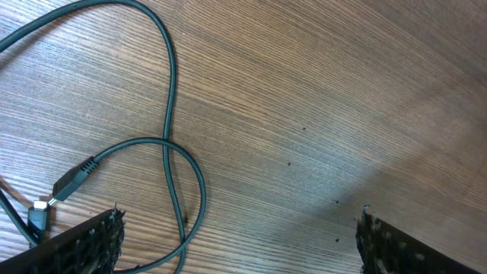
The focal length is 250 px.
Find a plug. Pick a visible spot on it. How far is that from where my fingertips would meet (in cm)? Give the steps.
Where the fingertips would meet: pixel (241, 225), depth ≈ 9.5 cm
Plug: pixel (71, 180), depth ≈ 20.7 cm
Forward = object depth - fingertip depth = 20.7 - 9.5 = 11.2 cm
Right of the fingertips ≈ -14.5 cm
Down from the fingertips ≈ 0.2 cm
Straight-line distance = √(forward² + right² + down²) = √(11.2² + (-14.5)² + 0.2²) = 18.3 cm
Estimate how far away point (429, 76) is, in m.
0.29
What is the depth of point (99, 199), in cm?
23.3
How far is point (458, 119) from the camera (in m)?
0.32
